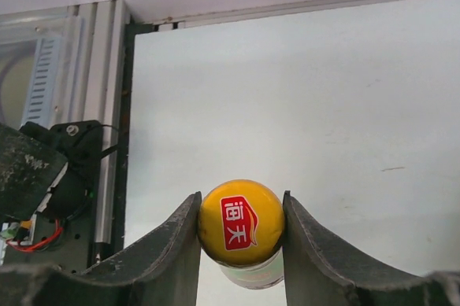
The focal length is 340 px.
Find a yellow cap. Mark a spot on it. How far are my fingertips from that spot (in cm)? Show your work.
Where the fingertips would meet: at (242, 201), depth ≈ 14.9 cm
Yellow cap: at (242, 218), depth ≈ 12.1 cm
Forward = object depth − fingertip depth = 12.1 − 14.9 = -2.8 cm
Right of the fingertips ≈ 0.0 cm
Down from the fingertips ≈ 0.3 cm
Straight-line distance = √(forward² + right² + down²) = √((-2.8)² + 0.0² + 0.3²) = 2.8 cm
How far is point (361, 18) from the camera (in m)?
0.47
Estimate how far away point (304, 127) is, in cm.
41.7
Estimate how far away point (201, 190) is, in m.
0.40
